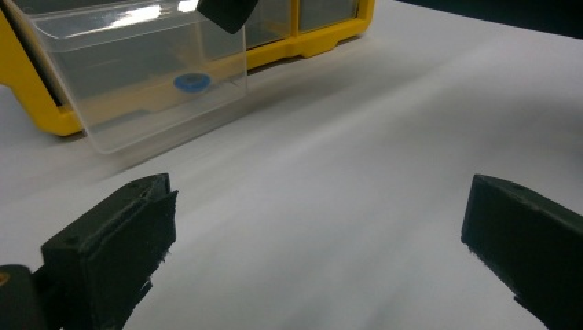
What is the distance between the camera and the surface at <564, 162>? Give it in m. 0.230 m
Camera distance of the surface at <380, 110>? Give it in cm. 27.9 cm
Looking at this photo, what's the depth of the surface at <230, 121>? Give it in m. 0.260 m
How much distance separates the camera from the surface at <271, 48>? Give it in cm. 32.4 cm
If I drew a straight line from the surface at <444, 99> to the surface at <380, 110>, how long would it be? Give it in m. 0.073 m
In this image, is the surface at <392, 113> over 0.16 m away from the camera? yes
